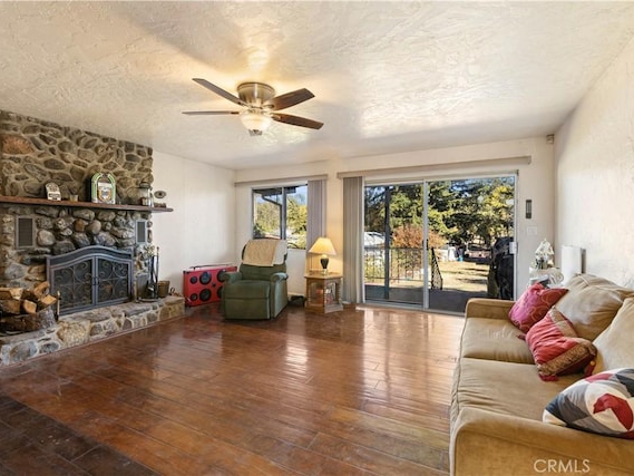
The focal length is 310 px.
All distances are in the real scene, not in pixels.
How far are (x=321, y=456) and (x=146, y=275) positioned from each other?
3855 millimetres

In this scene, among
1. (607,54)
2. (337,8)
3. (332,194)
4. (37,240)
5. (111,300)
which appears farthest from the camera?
(332,194)

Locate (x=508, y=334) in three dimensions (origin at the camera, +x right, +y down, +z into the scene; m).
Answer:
(1.36, 0.69, 2.14)

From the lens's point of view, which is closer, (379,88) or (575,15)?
(575,15)

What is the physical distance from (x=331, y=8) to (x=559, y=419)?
6.77 feet

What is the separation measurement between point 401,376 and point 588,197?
2.25 m

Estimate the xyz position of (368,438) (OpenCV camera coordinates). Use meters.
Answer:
(0.30, 1.16, 1.76)

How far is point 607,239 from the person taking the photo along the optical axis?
2.25 m

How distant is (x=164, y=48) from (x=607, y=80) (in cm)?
317

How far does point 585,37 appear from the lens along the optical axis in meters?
1.86

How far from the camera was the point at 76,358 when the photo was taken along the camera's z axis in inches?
117

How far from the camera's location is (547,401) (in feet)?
4.26

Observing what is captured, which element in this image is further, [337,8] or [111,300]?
[111,300]

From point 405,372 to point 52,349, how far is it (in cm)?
340

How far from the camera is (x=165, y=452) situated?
1.69 m

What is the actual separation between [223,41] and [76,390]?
272cm

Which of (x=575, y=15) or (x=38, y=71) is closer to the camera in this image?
(x=575, y=15)

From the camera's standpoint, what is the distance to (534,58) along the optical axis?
2080mm

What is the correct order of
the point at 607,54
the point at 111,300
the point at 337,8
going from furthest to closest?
the point at 111,300
the point at 607,54
the point at 337,8

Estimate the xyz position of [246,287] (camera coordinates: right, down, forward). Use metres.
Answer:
(-0.96, 0.67, 4.22)

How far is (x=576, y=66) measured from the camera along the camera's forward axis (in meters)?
2.19

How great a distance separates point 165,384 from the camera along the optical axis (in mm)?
2444

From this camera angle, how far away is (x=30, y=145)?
337cm
